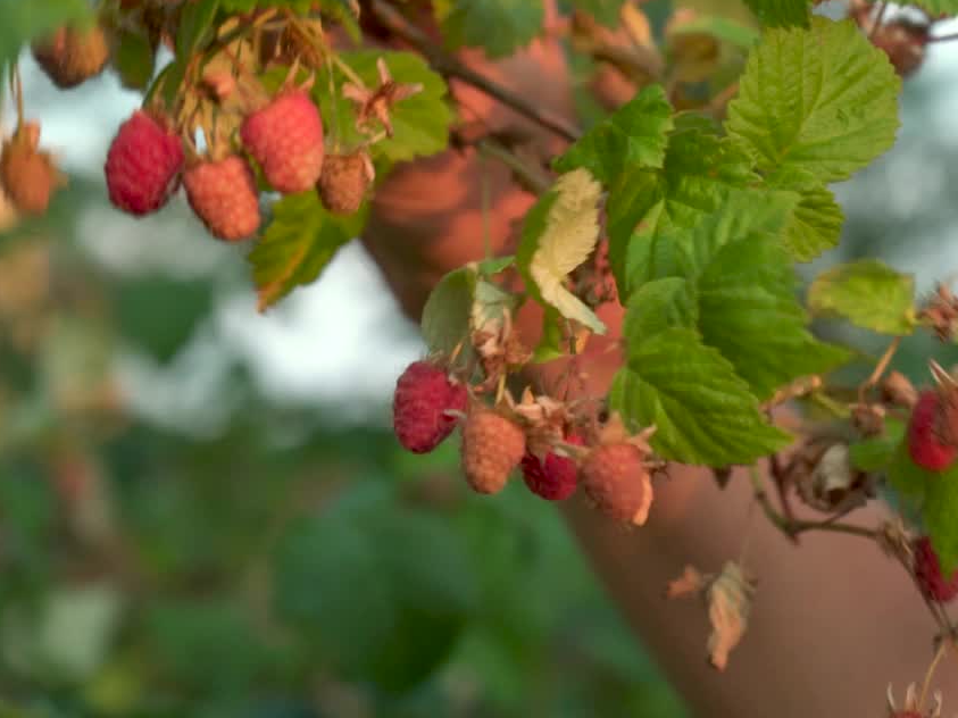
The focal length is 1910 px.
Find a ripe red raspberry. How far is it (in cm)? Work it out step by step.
Location: (143, 165)
Opposite edges: (135, 215), (149, 116)
Span in pixels = √((149 − 135)² + (215 − 116)²) = 100 px
True span ≈ 2.0 cm
Depth = focal length × true span / span in pixels = 1910 × 2.0 / 100 = 38.2 cm
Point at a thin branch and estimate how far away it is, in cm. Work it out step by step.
Location: (466, 72)
Opposite edges: (372, 8), (574, 141)
Span in pixels = √((574 − 372)² + (141 − 8)²) = 242 px
True span ≈ 6.1 cm
Depth = focal length × true span / span in pixels = 1910 × 6.1 / 242 = 48.1 cm
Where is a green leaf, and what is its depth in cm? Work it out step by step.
Location: (815, 102)
Opposite edges: (736, 136), (893, 69)
Span in pixels = √((893 − 736)² + (136 − 69)²) = 171 px
True span ≈ 3.7 cm
Depth = focal length × true span / span in pixels = 1910 × 3.7 / 171 = 41.3 cm
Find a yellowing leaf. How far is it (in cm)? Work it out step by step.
Location: (561, 243)
Opposite edges: (558, 310), (567, 173)
Span in pixels = √((567 − 558)² + (310 − 173)²) = 137 px
True span ≈ 2.8 cm
Depth = focal length × true span / span in pixels = 1910 × 2.8 / 137 = 39.0 cm
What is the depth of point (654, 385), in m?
0.374
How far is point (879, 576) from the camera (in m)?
0.545
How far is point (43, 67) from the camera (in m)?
0.425
